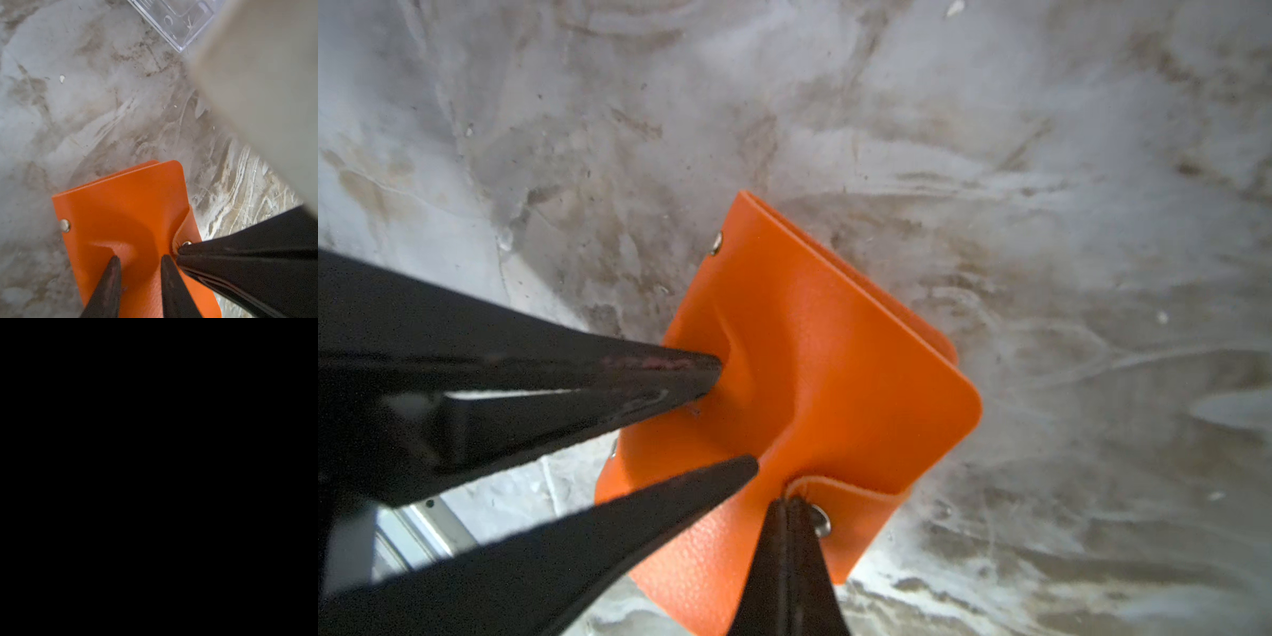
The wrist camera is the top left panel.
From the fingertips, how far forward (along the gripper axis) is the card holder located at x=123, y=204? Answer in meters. 0.017 m
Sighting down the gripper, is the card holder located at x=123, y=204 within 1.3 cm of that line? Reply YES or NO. NO
